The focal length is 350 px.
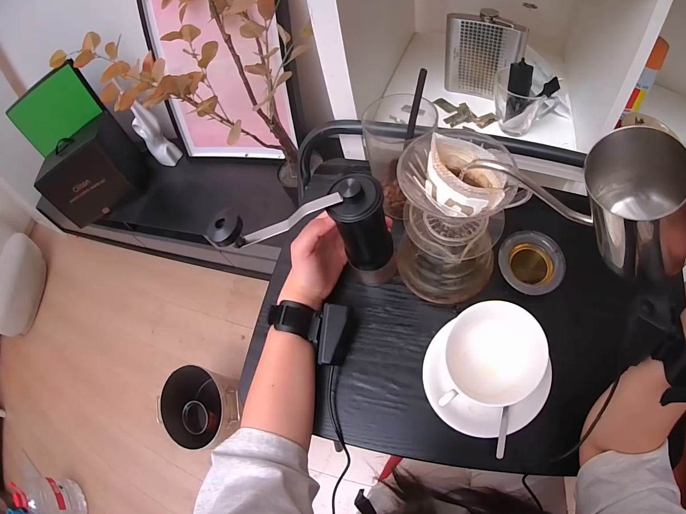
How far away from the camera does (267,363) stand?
0.36 metres

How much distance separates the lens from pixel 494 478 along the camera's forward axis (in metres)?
0.41

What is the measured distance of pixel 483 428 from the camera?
32.0 centimetres

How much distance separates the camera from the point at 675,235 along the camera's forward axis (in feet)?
0.46

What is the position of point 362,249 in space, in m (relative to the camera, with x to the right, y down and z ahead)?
(0.021, -0.008, 0.382)

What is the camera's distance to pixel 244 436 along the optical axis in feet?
1.06

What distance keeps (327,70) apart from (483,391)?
0.43 m

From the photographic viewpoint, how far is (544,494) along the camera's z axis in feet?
1.10

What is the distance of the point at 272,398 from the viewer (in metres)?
0.34

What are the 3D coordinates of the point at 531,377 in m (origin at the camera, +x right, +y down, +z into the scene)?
(0.171, 0.113, 0.278)

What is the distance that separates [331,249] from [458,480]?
39.4 cm

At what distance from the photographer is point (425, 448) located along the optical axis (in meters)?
0.33

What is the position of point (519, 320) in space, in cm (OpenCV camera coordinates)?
(16.4, 5.9, 29.5)

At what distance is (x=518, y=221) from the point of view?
44.2cm

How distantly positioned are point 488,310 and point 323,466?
950 mm
